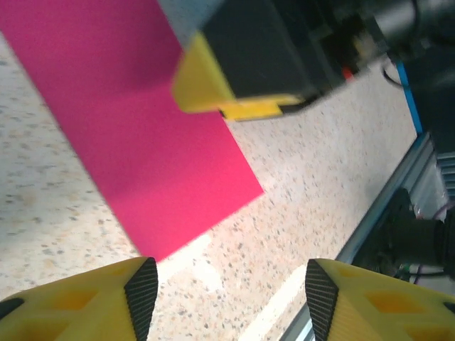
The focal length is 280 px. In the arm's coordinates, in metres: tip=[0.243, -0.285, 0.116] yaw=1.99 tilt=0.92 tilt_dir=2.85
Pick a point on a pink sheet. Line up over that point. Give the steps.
Pink sheet: pixel (169, 170)
Where the gripper would land: (123, 247)
Error right in the picture ≈ 0.029 m
Error up in the picture ≈ 0.051 m
Picture right, in the arm's axes = (cos(yaw), sin(yaw)) = (cos(1.99), sin(1.99)) = (-0.407, 0.913)
Picture up, in the arm's axes = (-sin(yaw), cos(yaw)) = (-0.913, -0.407)
Move = error right × picture right + error up × picture up = 0.029 × (-0.407, 0.913) + 0.051 × (-0.913, -0.407) = (-0.058, 0.006) m
Goal = tip + move = (0.243, -0.285) + (-0.058, 0.006) = (0.185, -0.279) m
Length of the move = √((-0.058)² + 0.006²) = 0.058 m
Lined up already (within 0.02 m)? 0.058 ≥ 0.02, so no
